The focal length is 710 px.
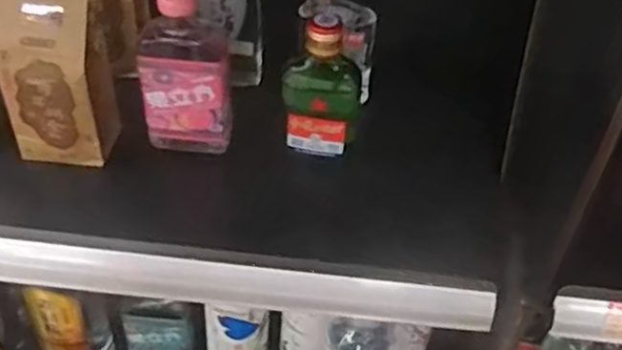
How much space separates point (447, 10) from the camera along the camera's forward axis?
0.619m

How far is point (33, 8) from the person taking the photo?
0.519 metres

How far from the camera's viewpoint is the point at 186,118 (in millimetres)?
581

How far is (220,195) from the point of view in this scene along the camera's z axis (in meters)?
0.680

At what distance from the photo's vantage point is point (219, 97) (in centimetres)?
56.7

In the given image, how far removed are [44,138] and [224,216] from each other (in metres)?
0.179

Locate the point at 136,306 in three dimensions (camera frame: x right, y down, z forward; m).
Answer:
(-0.175, 0.133, 0.732)

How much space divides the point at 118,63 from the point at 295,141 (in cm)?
18.6

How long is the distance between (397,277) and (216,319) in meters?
0.222

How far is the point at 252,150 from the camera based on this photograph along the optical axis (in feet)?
2.177

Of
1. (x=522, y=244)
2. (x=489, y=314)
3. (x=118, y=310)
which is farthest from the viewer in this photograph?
(x=118, y=310)

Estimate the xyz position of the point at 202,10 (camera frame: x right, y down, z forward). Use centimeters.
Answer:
(-9.2, -14.0, 61.1)

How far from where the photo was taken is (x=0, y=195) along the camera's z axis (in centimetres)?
67.1

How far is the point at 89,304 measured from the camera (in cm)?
70.5

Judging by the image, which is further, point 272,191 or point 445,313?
point 272,191

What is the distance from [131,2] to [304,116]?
0.189 m

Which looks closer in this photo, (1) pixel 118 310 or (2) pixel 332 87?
(2) pixel 332 87

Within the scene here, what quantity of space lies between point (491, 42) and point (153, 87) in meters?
0.287

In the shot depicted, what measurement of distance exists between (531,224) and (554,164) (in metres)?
0.055

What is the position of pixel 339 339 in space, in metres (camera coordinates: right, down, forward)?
(0.026, 0.145, 0.632)

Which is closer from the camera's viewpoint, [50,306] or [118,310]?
[50,306]

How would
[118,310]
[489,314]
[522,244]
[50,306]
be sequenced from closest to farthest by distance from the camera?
[489,314]
[522,244]
[50,306]
[118,310]

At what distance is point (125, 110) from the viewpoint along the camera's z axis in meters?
0.672
